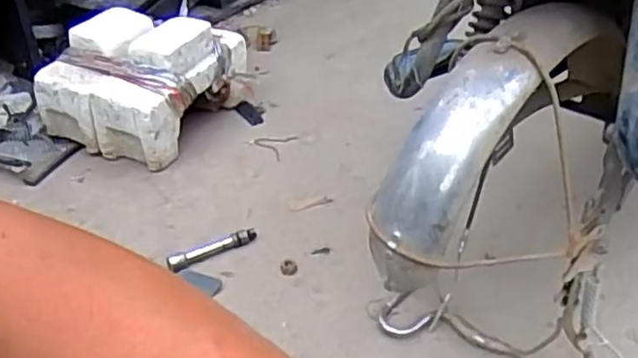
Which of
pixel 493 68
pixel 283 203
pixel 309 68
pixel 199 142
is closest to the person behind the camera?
pixel 493 68

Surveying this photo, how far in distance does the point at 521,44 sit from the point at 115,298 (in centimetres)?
44.9

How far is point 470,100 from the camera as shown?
1.890 feet

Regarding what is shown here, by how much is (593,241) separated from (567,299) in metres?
0.066

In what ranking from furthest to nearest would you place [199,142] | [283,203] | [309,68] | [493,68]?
[309,68] > [199,142] > [283,203] > [493,68]

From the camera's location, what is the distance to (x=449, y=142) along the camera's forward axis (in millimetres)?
603

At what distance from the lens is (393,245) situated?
60.0cm

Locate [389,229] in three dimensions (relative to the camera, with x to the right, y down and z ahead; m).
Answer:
(0.062, 0.044, 0.601)

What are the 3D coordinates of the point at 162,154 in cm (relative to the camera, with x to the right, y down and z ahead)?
(-26.2, -4.0, 112.4)

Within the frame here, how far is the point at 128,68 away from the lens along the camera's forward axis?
3.637 ft

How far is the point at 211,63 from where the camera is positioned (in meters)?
1.189

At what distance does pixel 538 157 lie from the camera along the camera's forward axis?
3.448 feet

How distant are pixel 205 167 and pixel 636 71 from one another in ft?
2.417

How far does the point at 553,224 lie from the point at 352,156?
34.0 centimetres

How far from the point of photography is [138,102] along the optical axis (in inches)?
42.20

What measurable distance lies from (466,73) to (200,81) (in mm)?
669

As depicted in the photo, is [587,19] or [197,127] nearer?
[587,19]

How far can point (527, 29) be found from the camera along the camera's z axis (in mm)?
588

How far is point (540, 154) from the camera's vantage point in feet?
3.442

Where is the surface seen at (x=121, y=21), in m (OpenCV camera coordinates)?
(-0.355, -0.283, 1.195)

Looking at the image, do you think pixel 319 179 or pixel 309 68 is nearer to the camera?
pixel 319 179

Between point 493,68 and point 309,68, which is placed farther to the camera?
point 309,68

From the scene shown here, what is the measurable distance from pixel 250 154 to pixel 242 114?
151 mm
